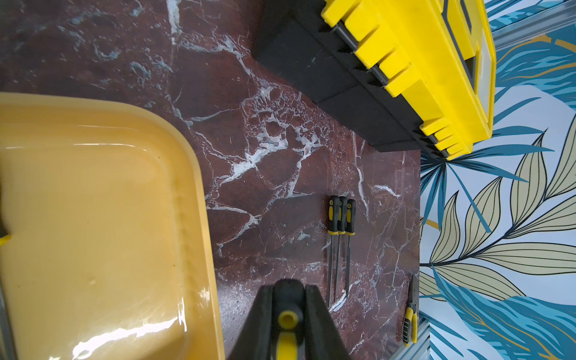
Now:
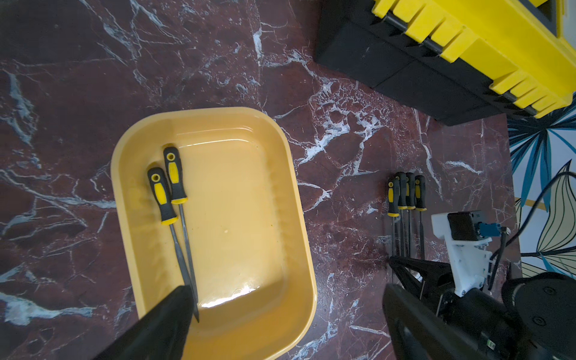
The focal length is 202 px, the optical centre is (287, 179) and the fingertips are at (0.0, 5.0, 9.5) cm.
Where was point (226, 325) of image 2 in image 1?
out of view
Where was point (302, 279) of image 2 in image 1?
[206, 335]
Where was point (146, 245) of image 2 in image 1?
out of view
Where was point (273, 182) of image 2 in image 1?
[179, 208]
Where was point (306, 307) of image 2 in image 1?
out of view
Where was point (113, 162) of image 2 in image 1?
out of view
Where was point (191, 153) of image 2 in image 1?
[29, 159]
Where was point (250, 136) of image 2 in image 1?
[148, 143]
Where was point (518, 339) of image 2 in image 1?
out of view
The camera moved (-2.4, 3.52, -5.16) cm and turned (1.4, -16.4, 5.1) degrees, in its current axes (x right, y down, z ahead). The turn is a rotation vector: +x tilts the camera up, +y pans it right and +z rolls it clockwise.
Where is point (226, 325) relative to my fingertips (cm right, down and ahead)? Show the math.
Same point in image 1: out of view, so can't triangulate
Depth ≈ 24.5 cm
Right of the camera ≈ -7.4 cm
Down from the camera ≈ 16.7 cm
From the fingertips = (right, down, depth) - fingertips = (-7.4, 16.7, 24.5) - (0.0, 5.0, 9.5) = (-7.4, 11.7, 15.0) cm
Between the fingers? no
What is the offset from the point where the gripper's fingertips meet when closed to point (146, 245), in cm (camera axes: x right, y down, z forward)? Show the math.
Same point in image 1: out of view, so can't triangulate
Depth ≈ 20.2 cm
Right of the camera ≈ -14.1 cm
Down from the camera ≈ 6.2 cm
From the fingertips = (right, down, depth) - fingertips = (-14.1, 6.2, 20.2) - (0.0, 5.0, 9.5) = (-14.1, 1.2, 10.7) cm
Between the fingers? no
